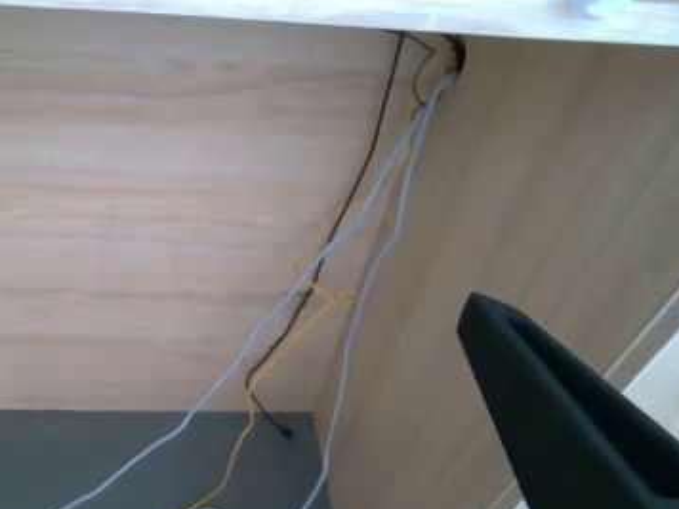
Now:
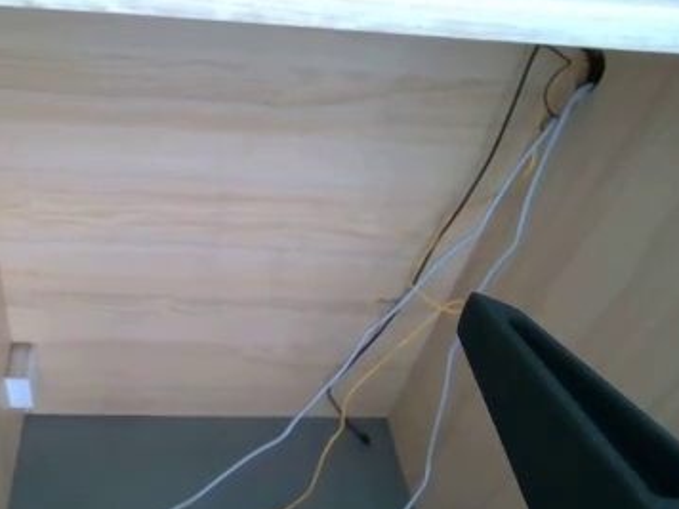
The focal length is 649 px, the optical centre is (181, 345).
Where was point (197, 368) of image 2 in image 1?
[113, 362]
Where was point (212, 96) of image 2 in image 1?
[85, 88]
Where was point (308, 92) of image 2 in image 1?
[180, 83]
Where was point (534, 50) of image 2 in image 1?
[400, 39]
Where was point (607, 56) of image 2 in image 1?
[467, 44]
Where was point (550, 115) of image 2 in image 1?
[419, 104]
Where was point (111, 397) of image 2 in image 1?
[31, 391]
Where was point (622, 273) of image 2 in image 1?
[479, 259]
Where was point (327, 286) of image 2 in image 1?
[230, 279]
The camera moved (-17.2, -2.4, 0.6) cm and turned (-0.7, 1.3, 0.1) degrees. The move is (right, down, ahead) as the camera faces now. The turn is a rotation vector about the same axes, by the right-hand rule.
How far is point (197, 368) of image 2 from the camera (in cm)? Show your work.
Same point in image 1: (113, 362)
Lens distortion: small
Corrected for the turn = (113, 362) rotated by (0.7, -1.3, -0.1) degrees = (98, 354)
Disparity in x = 98 - 197 = -99 px
Pixels from centre = 98 - 181 = -83 px
Depth = (focal length × move right - pixels from centre × move ahead) / disparity = (649 × (-17.2) - (-83) × 0.6) / (-99) = (-11162.8 - (-49.8)) / (-99) = -11113 / (-99) = 112.3 cm
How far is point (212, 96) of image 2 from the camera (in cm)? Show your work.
Same point in image 1: (85, 88)
Lens distortion: small
Corrected for the turn = (85, 88) rotated by (0.7, -1.3, -0.1) degrees = (69, 78)
Disparity in x = 69 - 212 = -143 px
Pixels from centre = 69 - 181 = -112 px
Depth = (focal length × move right - pixels from centre × move ahead) / disparity = (649 × (-17.2) - (-112) × 0.6) / (-143) = (-11162.8 - (-67.2)) / (-143) = -11095.6 / (-143) = 77.6 cm
